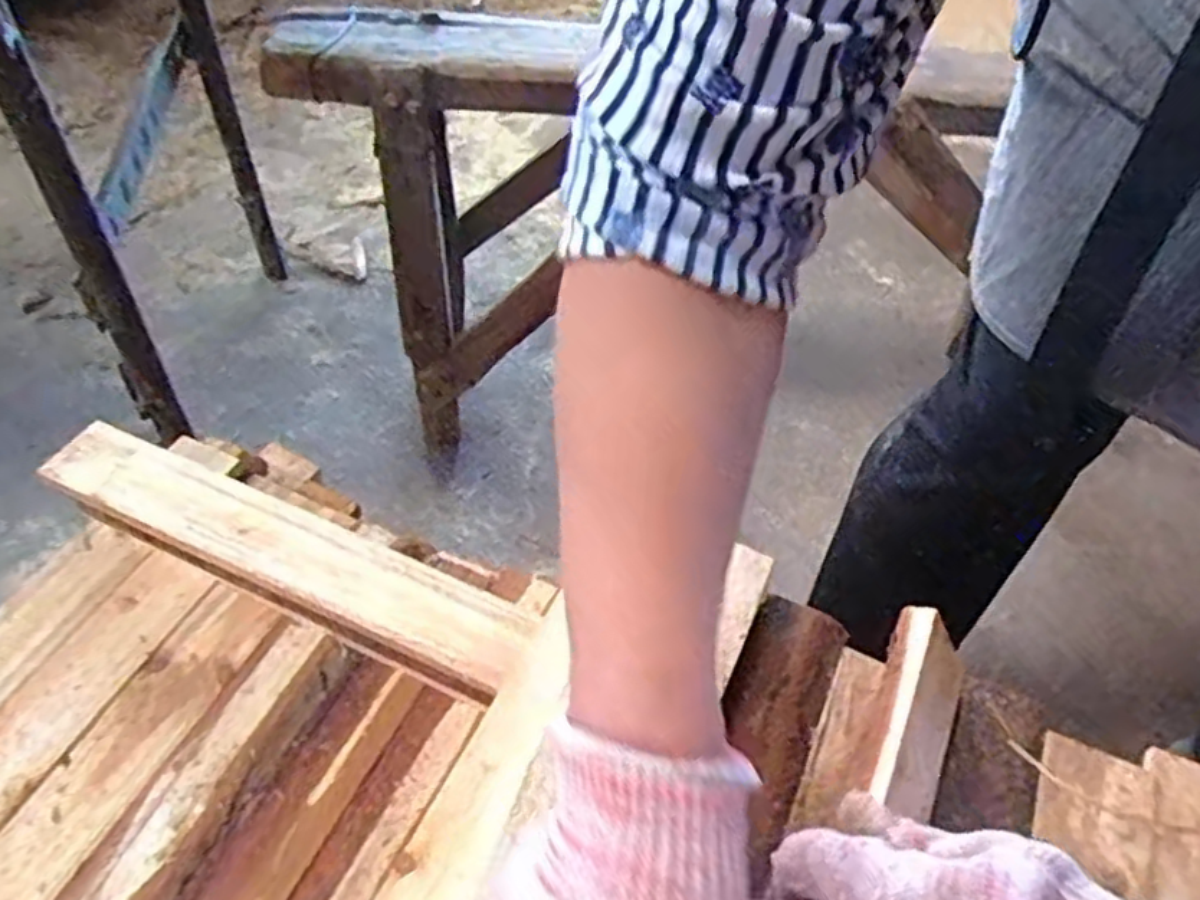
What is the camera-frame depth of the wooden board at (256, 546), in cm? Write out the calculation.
Opposite edges: (68, 446), (515, 665)
Real size parallel to the image plane ≈ 30.8 cm
Size in pixels = sqrt((515 - 68)^2 + (665 - 446)^2) = 498 px
Focal length ≈ 860 px
Depth = focal length * real size / size in pixels = 860 * 30.8 / 498 = 53.2 cm
